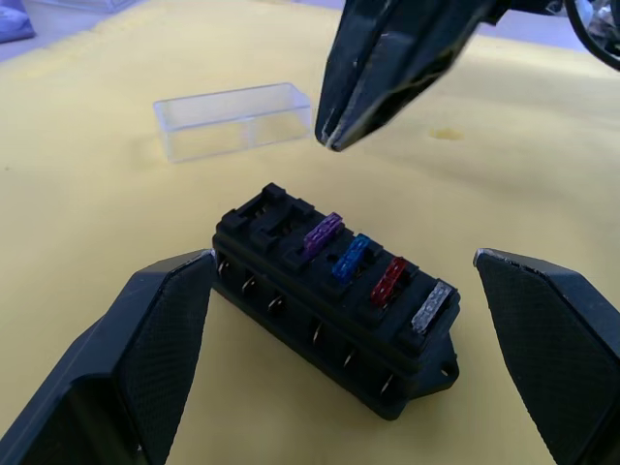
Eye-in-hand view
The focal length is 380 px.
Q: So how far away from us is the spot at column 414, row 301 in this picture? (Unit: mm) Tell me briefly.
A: In this image, the depth of the spot at column 414, row 301 is roughly 127 millimetres.
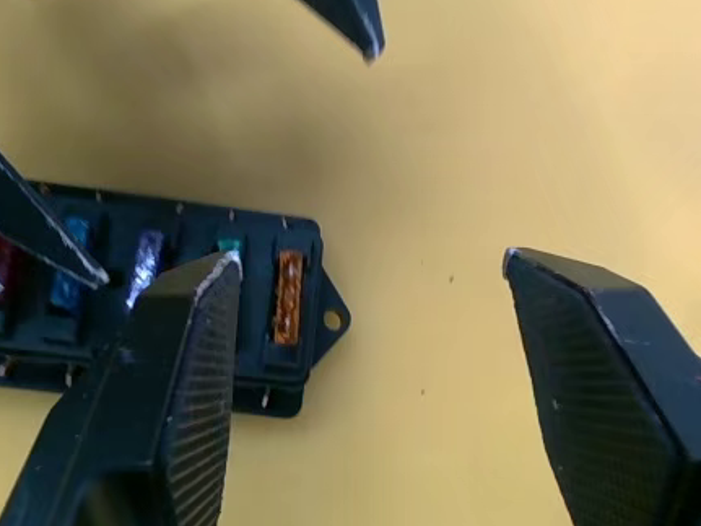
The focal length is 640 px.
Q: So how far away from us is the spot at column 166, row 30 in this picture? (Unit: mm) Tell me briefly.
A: In this image, the depth of the spot at column 166, row 30 is roughly 181 millimetres.
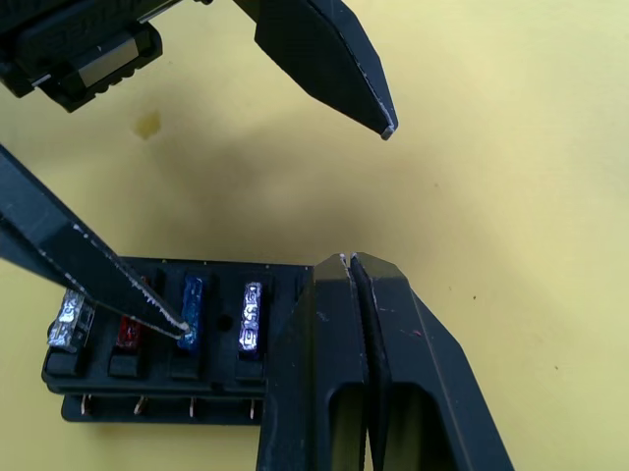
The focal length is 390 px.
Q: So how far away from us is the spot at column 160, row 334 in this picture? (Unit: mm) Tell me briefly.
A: In this image, the depth of the spot at column 160, row 334 is roughly 107 millimetres.
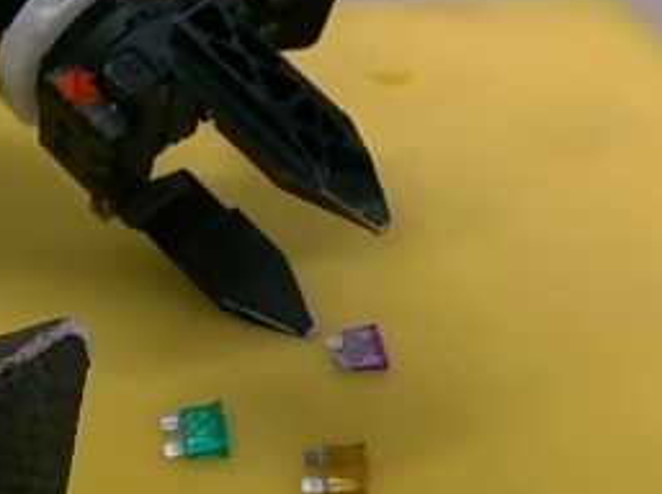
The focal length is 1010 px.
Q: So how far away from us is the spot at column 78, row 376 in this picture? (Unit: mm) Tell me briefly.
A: In this image, the depth of the spot at column 78, row 376 is roughly 103 millimetres.
